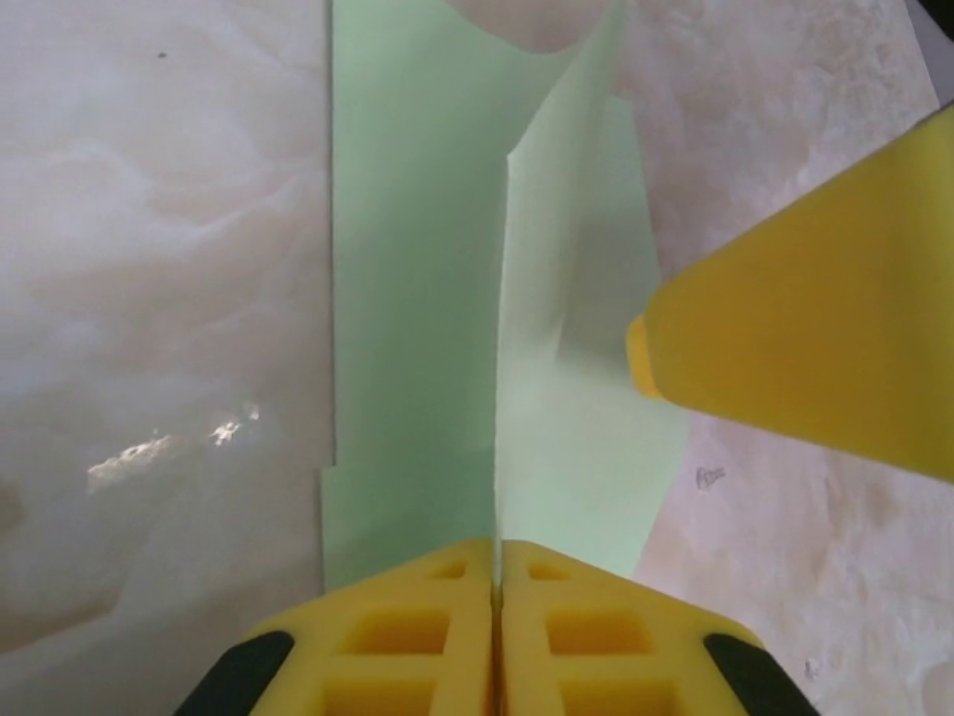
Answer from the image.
forward fingertip travel left to the thin pale green paper sheet at (436, 96) (inches): 2.7
offset from gripper axis to the thin pale green paper sheet at (436, 96) (inches; positive means left and down): (+0.5, -2.4)
